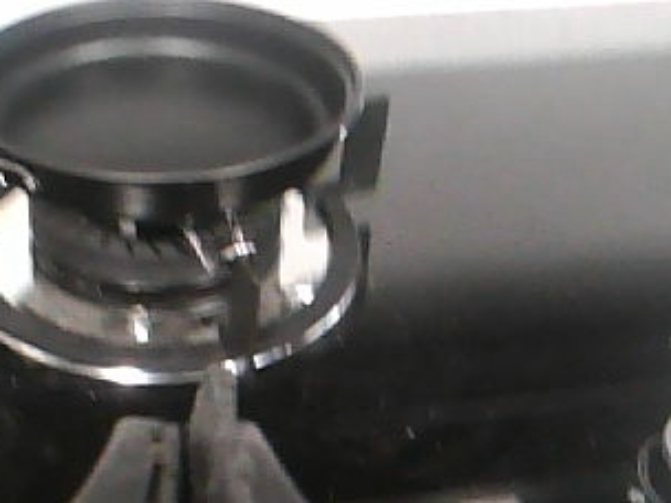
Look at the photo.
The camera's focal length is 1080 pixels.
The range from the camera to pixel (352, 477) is 15 inches.
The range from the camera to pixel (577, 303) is 19 inches.
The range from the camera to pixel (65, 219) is 17 inches.
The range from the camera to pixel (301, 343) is 17 inches.
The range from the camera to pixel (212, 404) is 5 inches.
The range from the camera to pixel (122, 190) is 14 inches.
